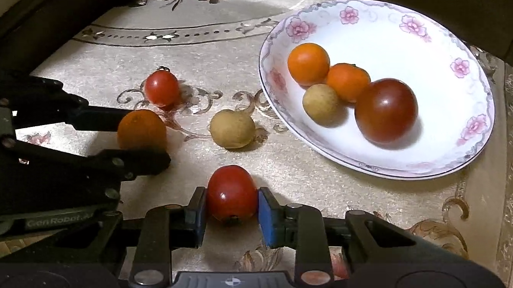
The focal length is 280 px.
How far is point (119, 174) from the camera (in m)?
0.14
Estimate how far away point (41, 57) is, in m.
0.29
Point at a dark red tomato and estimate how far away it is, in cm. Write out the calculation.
Position in the image: (231, 188)
Edges: (232, 165), (232, 221)
Size in pixels = 221 - 165 = 56 px
Physical size ≈ 2.8 cm
Depth = focal length × physical size / size in pixels = 280 × 2.8 / 56 = 14.0 cm
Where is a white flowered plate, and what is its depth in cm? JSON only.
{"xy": [389, 39], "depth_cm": 21.9}
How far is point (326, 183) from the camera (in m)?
0.17
